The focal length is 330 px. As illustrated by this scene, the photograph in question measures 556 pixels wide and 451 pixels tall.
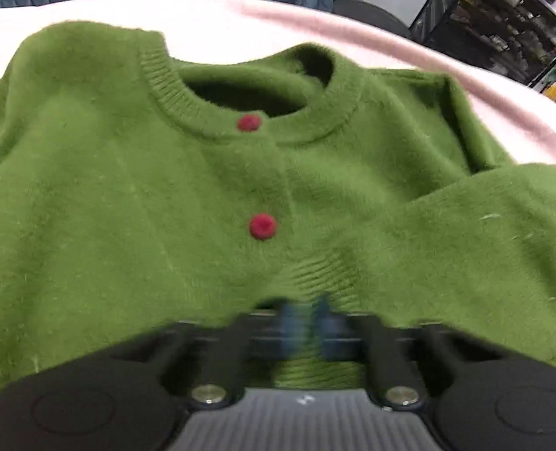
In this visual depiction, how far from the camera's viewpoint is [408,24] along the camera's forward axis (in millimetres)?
1049

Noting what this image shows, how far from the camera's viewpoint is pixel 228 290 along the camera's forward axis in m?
0.158

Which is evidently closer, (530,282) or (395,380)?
(395,380)

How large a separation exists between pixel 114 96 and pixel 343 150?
0.491ft

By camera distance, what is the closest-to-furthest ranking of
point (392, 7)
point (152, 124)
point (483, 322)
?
1. point (483, 322)
2. point (152, 124)
3. point (392, 7)

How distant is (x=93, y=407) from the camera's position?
2.10 inches

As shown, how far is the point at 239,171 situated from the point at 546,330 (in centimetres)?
19.7

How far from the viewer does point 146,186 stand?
16.9cm

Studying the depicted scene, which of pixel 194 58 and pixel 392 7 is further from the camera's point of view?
pixel 392 7

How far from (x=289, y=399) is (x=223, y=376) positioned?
0.055 feet

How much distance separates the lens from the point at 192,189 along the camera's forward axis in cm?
17.7

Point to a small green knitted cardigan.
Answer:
(124, 200)

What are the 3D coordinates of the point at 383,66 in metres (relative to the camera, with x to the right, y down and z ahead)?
(0.100, -0.155, 0.282)

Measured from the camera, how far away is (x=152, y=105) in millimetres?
185

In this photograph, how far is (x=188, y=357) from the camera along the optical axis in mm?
83

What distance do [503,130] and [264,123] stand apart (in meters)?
0.251

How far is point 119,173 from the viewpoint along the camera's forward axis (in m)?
0.166

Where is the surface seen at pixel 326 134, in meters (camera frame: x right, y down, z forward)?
(0.030, -0.057, 0.200)
